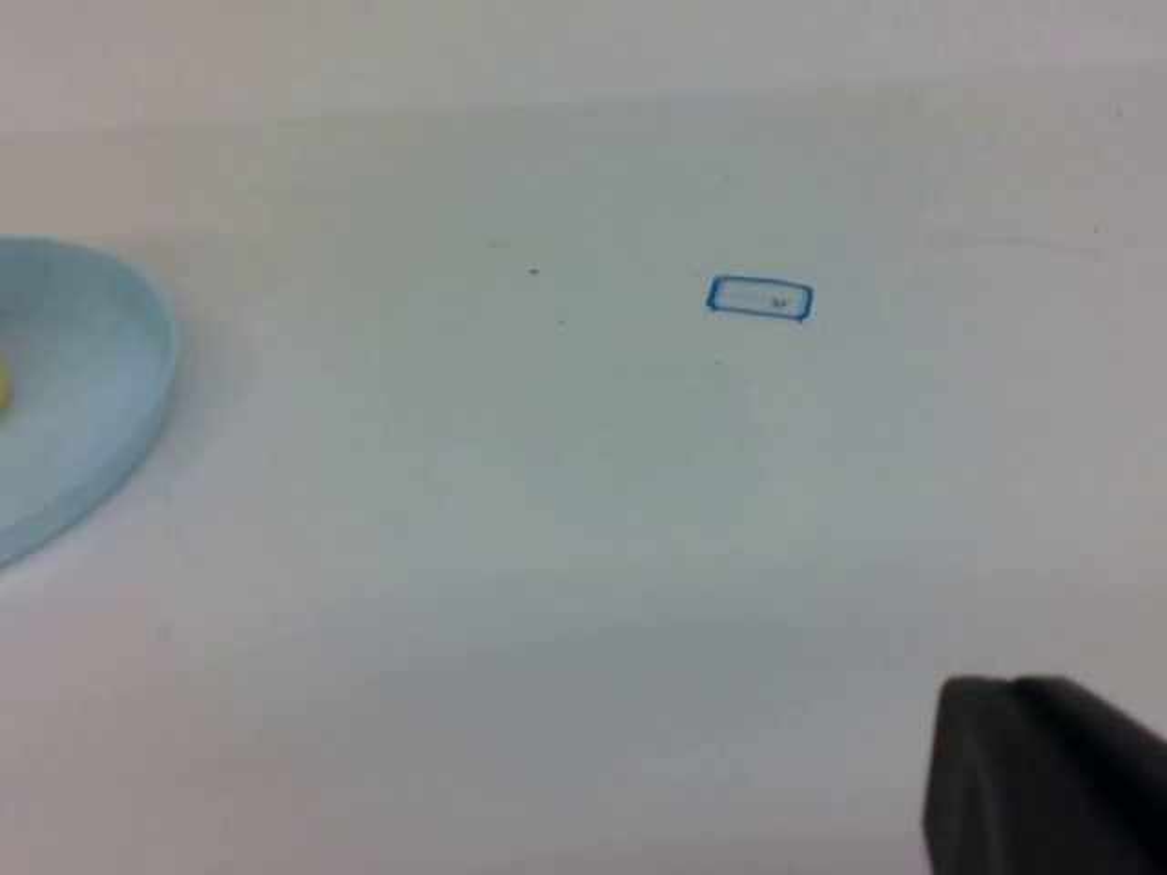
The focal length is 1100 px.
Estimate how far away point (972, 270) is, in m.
0.399
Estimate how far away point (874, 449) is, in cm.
33.4
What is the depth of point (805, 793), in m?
0.254
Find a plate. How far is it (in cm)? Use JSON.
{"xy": [99, 394], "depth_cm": 35.5}
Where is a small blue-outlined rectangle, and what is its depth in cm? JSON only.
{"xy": [761, 299], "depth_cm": 38.8}
